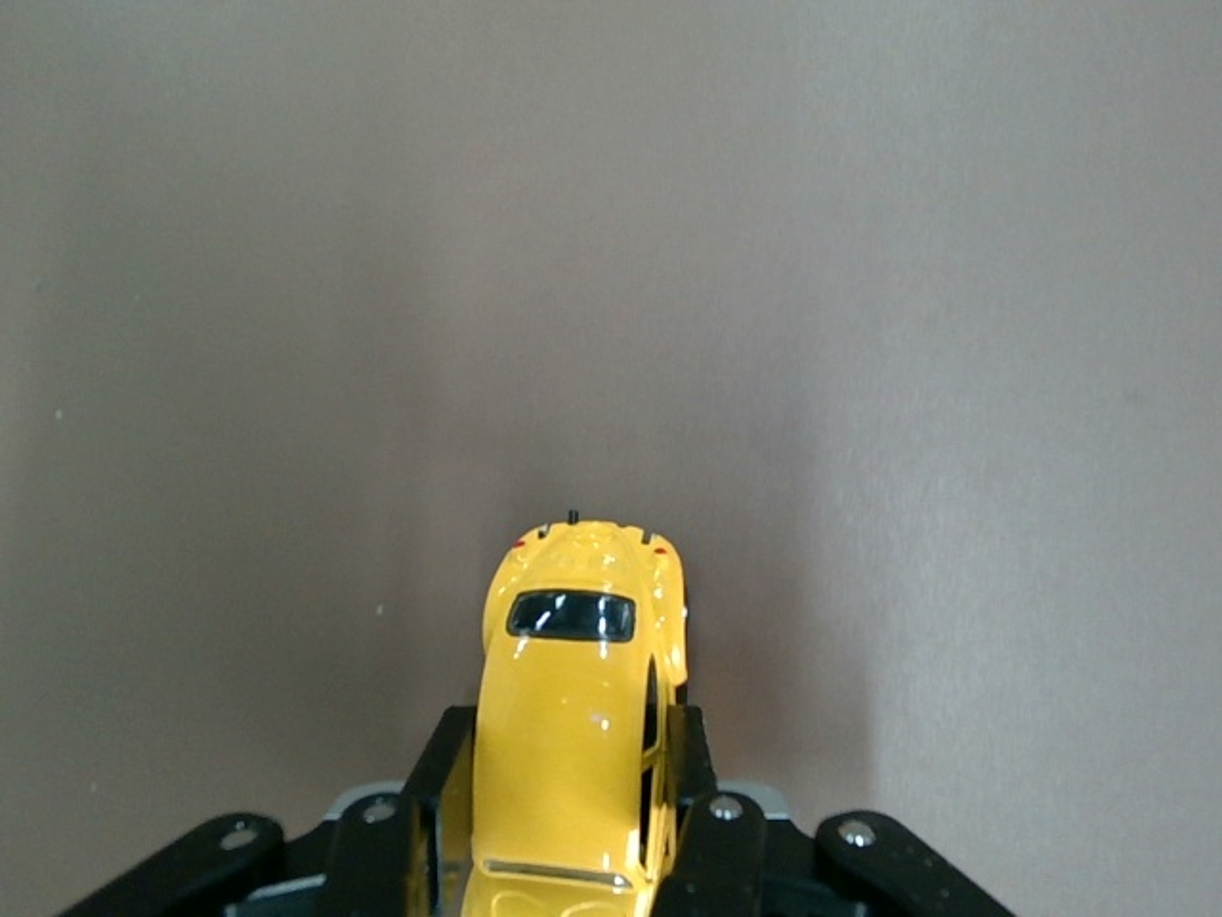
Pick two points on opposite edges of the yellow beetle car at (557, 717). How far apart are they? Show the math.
Physical span ≈ 3.6 cm
Edge pixels: (478, 712), (665, 725)
Span in the image = √((665 − 478)² + (725 − 712)²) = 187 px
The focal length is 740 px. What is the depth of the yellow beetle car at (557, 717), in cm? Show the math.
Distance from the camera = focal length × physical span / span in the image = 740 × 3.6 / 187 = 14.2 cm
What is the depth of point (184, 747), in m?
0.194
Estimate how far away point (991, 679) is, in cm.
16.2
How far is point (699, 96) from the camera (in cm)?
19.3
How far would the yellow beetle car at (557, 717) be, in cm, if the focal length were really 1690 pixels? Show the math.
Distance from the camera = focal length × physical span / span in the image = 1690 × 3.6 / 187 = 32.5 cm
